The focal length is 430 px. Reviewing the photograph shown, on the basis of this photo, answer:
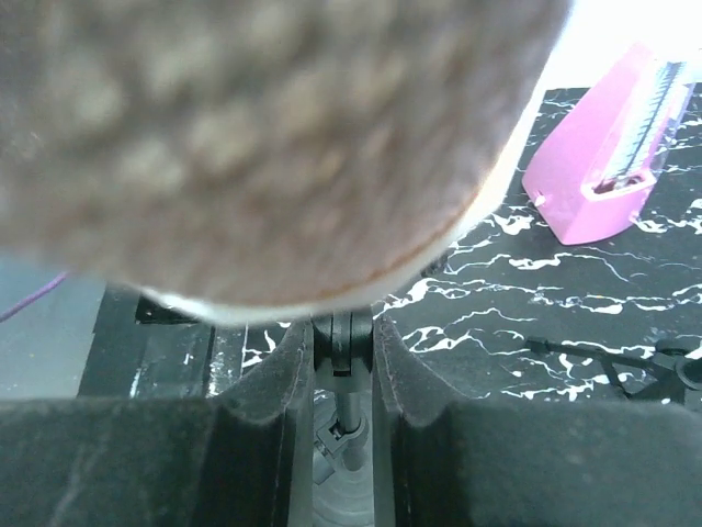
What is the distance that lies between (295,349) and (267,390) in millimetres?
25

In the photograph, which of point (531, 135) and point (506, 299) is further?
point (531, 135)

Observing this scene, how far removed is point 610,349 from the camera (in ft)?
1.321

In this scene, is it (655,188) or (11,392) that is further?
(655,188)

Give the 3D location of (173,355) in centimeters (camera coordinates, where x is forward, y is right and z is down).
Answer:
(42.3, -17.6, 8.6)

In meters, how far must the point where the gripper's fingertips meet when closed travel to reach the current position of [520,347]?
0.311

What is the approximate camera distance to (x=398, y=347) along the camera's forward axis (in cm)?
11.0

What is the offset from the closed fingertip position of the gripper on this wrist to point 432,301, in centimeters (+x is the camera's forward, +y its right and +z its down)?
(28.8, 8.4, 1.4)

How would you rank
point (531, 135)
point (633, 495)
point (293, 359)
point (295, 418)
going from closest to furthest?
point (633, 495) < point (295, 418) < point (293, 359) < point (531, 135)

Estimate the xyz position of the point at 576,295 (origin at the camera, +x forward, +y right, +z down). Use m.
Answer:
(0.433, 0.228, 0.028)

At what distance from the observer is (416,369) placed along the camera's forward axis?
3.75 inches

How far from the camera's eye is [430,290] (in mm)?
444

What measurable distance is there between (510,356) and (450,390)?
350 millimetres

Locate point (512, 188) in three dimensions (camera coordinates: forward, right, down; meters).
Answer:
(0.511, 0.192, -0.095)

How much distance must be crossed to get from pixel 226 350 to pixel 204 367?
1.00 inches

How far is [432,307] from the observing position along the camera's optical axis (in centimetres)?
43.4

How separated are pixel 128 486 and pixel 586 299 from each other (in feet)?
1.556

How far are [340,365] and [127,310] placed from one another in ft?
1.301

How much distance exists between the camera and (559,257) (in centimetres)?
45.8

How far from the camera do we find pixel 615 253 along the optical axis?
45.7cm

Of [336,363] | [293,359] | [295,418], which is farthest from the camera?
[336,363]

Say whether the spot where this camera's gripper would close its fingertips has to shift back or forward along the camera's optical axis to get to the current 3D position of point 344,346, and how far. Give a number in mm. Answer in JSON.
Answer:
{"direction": "back", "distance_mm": 24}

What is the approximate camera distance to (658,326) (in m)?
0.412

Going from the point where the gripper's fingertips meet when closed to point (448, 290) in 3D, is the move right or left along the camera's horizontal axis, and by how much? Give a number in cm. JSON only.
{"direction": "right", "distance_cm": 10.1}

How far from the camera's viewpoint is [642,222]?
47.7 cm

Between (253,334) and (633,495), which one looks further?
(253,334)
